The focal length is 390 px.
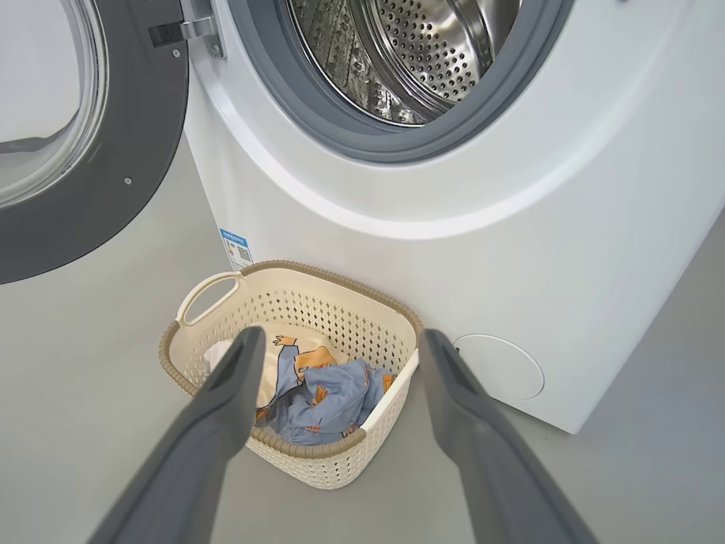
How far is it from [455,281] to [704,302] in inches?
19.33

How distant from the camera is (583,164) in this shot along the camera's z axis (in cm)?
29.1

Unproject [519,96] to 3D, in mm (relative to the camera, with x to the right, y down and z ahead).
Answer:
(118, -132, 306)

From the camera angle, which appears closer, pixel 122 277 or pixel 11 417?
pixel 11 417

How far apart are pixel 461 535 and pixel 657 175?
0.370m

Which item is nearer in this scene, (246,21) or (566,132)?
(566,132)

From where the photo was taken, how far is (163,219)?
919mm

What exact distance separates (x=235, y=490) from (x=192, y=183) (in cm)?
85.7

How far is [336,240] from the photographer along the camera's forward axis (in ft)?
1.613

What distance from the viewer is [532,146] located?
0.317m

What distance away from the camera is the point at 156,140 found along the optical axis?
412 mm

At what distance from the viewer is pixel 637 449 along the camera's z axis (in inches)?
18.47

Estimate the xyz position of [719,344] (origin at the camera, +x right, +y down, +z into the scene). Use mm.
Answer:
(505, 103, 582)

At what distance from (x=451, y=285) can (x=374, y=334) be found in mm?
136

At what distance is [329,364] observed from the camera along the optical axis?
1.591 ft

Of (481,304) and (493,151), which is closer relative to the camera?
(493,151)

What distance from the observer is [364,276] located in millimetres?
504
